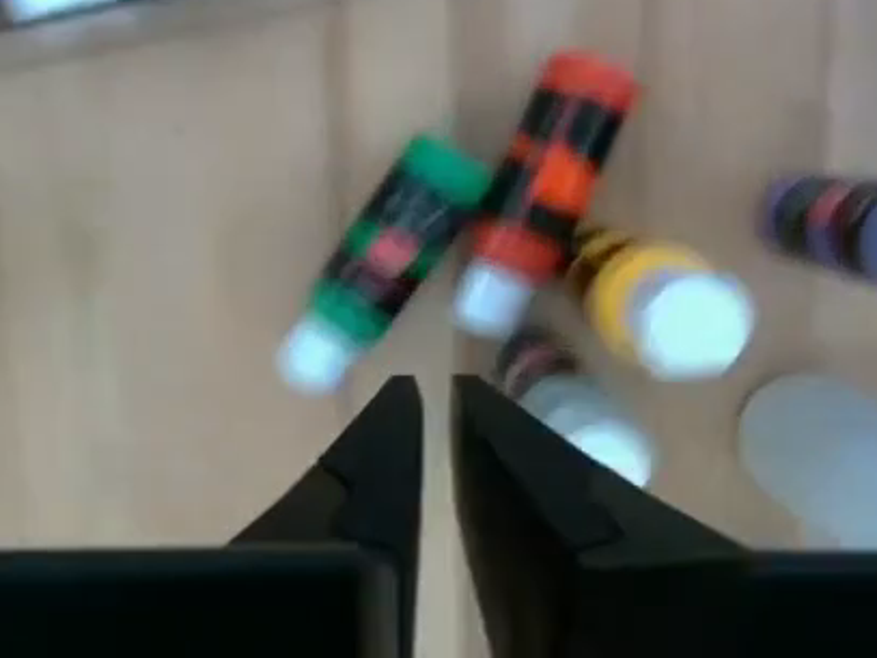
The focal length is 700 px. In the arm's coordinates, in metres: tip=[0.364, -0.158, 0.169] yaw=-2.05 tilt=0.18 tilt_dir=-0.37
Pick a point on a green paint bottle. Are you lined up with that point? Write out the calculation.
Green paint bottle: pixel (412, 218)
Spot straight below the gripper: (402, 267)
Error right in the image ≈ 0.002 m
Error up in the image ≈ 0.017 m
Image right, in the arm's axes = (cos(yaw), sin(yaw)) = (cos(-2.05), sin(-2.05)) = (-0.461, -0.887)
Image up, in the arm's axes = (-sin(yaw), cos(yaw)) = (0.887, -0.461)
Move = error right * image right + error up * image up = 0.002 * (-0.461, -0.887) + 0.017 * (0.887, -0.461) = (0.014, -0.010) m
Target = tip + move = (0.364, -0.158) + (0.014, -0.010) = (0.378, -0.168) m
Distance to move = sqrt(0.014^2 + (-0.010)^2) = 0.017 m
Lined up (within 0.02 m)? 0.017 < 0.02, so yes
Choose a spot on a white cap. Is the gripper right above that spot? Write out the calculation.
White cap: pixel (494, 290)
Spot straight below the gripper: (402, 267)
Error right in the image ≈ 0.031 m
Error up in the image ≈ -0.008 m
Image right, in the arm's axes = (cos(yaw), sin(yaw)) = (cos(-2.05), sin(-2.05)) = (-0.461, -0.887)
Image up, in the arm's axes = (-sin(yaw), cos(yaw)) = (0.887, -0.461)
Move = error right * image right + error up * image up = 0.031 * (-0.461, -0.887) + (-0.008) * (0.887, -0.461) = (-0.021, -0.024) m
Target = tip + move = (0.364, -0.158) + (-0.021, -0.024) = (0.343, -0.182) m
Distance to move = sqrt((-0.021)^2 + (-0.024)^2) = 0.032 m
Lined up (within 0.02 m)? 0.032 >= 0.02, so no
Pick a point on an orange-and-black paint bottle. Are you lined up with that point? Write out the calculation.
Orange-and-black paint bottle: pixel (537, 201)
Spot straight below the gripper: (402, 267)
Error right in the image ≈ 0.044 m
Error up in the image ≈ 0.023 m
Image right, in the arm's axes = (cos(yaw), sin(yaw)) = (cos(-2.05), sin(-2.05)) = (-0.461, -0.887)
Image up, in the arm's axes = (-sin(yaw), cos(yaw)) = (0.887, -0.461)
Move = error right * image right + error up * image up = 0.044 * (-0.461, -0.887) + 0.023 * (0.887, -0.461) = (0.000, -0.050) m
Target = tip + move = (0.364, -0.158) + (0.000, -0.050) = (0.364, -0.208) m
Distance to move = sqrt(0.000^2 + (-0.050)^2) = 0.050 m
Lined up (within 0.02 m)? 0.050 >= 0.02, so no
